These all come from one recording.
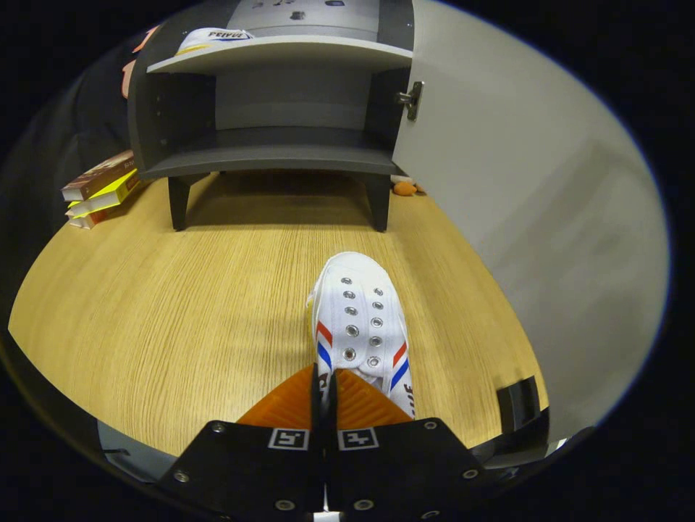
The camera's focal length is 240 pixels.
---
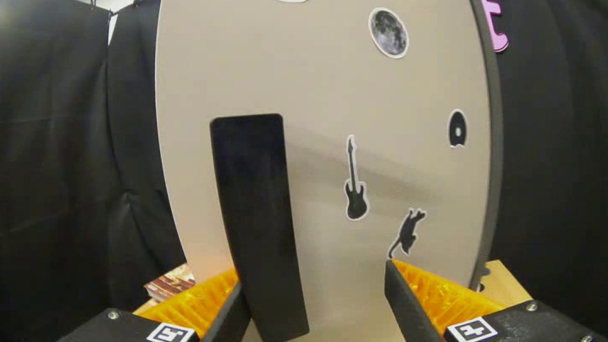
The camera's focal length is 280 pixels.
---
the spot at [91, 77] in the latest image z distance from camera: 85.8 centimetres
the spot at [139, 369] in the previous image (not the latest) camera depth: 14.1 centimetres
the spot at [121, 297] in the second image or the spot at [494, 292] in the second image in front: The spot at [494, 292] in the second image
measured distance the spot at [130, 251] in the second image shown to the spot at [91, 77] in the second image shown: 84.7 centimetres
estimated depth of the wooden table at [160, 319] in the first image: 18.8 centimetres
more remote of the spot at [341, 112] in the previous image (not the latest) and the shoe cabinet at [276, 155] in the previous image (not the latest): The spot at [341, 112] in the previous image (not the latest)
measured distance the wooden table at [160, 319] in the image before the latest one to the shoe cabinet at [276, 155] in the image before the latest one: 25.1 centimetres
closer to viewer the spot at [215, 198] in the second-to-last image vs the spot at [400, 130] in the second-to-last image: The spot at [400, 130] in the second-to-last image
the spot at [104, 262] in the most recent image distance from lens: 85.6 centimetres
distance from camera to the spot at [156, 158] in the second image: 93.4 centimetres
